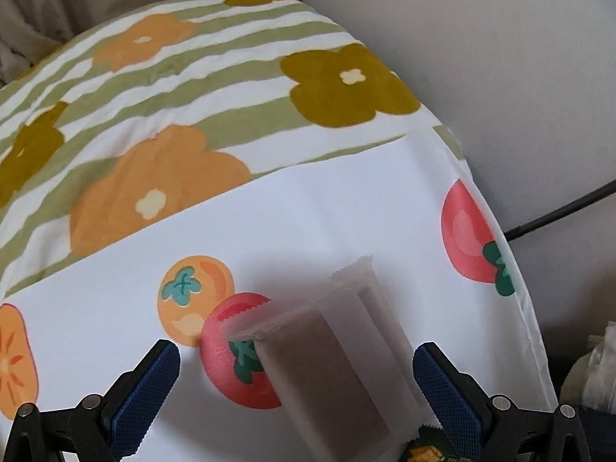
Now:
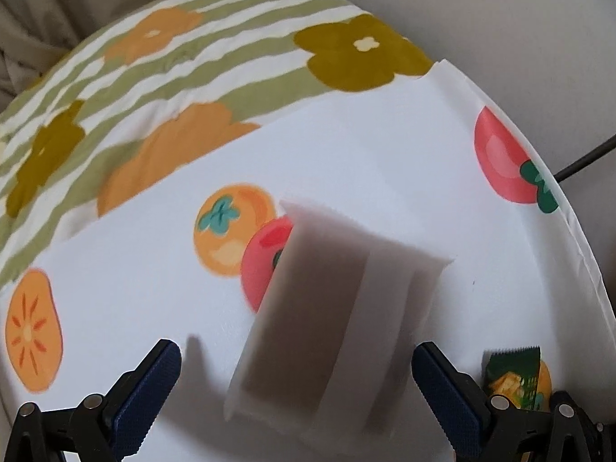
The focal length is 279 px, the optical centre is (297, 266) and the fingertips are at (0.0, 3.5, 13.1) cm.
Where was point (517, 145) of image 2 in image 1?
[484, 222]
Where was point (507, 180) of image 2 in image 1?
[468, 258]
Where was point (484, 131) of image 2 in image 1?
[453, 205]
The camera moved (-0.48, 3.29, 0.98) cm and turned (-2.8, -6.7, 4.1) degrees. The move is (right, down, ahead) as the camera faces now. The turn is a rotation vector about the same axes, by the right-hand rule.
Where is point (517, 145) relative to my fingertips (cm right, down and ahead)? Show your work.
Same point in image 1: (484, 222)
Lens distortion: too large to triangulate
Depth by eye ≈ 12.3 cm
Right of the camera ≈ 14.0 cm
Down from the camera ≈ -7.7 cm
From the fingertips = (right, down, depth) − fingertips = (14.0, -7.7, 12.3) − (0.0, 3.5, 13.1) = (14.0, -11.2, -0.8) cm
Is that point where the fingertips would close? no
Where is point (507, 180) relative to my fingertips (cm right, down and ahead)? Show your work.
Same point in image 1: (468, 258)
Lens distortion: too large to triangulate
Depth by eye ≈ 13.4 cm
Right of the camera ≈ 13.3 cm
Down from the camera ≈ -5.4 cm
From the fingertips = (right, down, depth) − fingertips = (13.3, -5.4, 13.4) − (0.0, 3.5, 13.1) = (13.3, -8.9, 0.3) cm
Is that point where the fingertips would close? no
